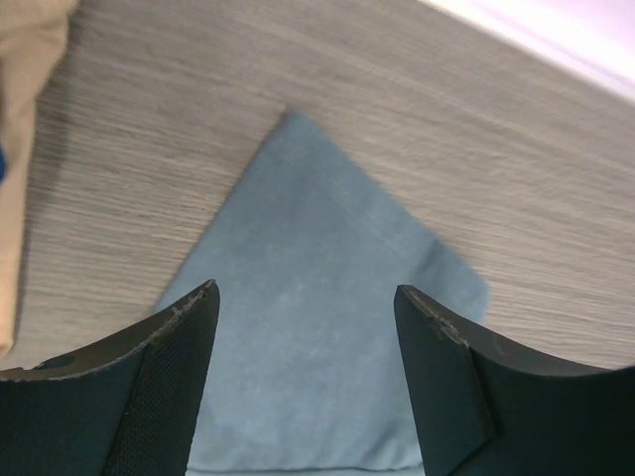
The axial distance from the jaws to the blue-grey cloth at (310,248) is 50 mm.
